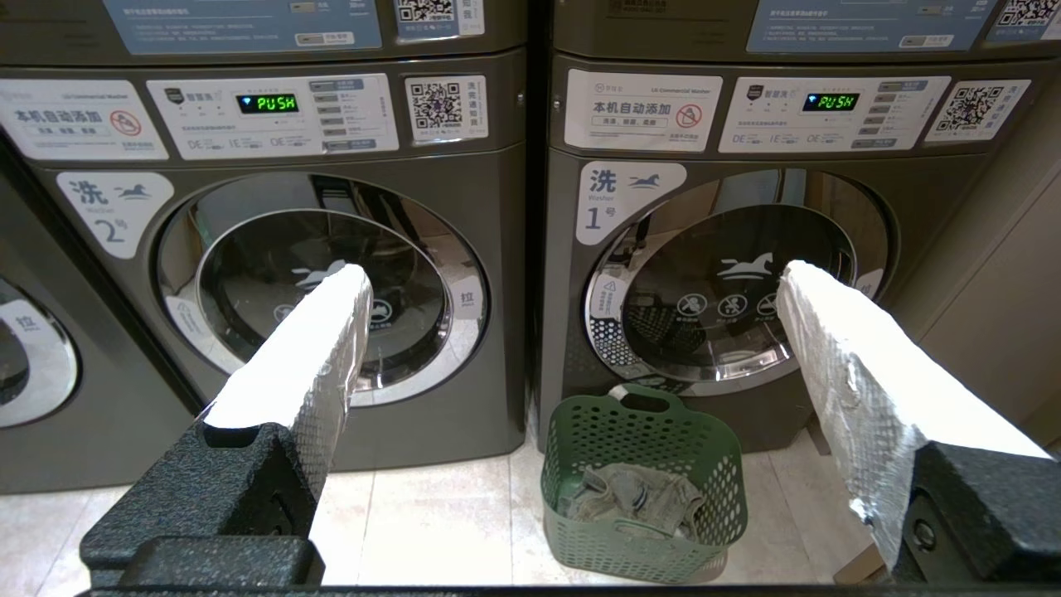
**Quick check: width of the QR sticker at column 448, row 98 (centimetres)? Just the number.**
9.9

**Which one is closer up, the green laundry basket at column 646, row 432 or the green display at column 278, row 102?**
green display

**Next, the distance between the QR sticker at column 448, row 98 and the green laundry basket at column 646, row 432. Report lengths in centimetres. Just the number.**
81.2

